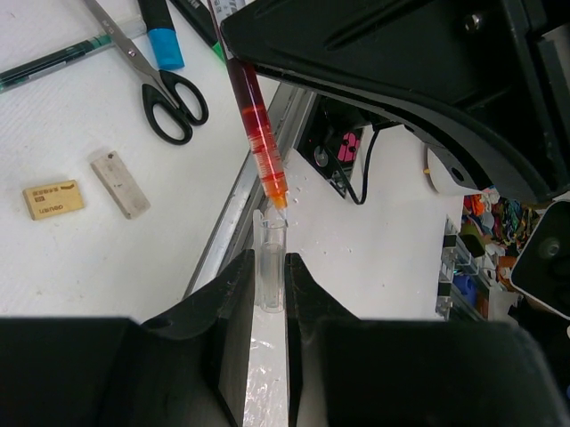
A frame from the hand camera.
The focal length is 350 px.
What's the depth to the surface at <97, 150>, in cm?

27.6 cm.

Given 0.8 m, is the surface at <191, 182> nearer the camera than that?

Yep.

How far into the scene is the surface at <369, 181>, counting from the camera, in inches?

22.4 in.

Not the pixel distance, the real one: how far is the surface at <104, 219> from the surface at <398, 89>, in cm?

24.7 cm.

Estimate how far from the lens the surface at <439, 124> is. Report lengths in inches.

4.7 in.

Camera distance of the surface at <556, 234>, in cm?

13.8 cm.

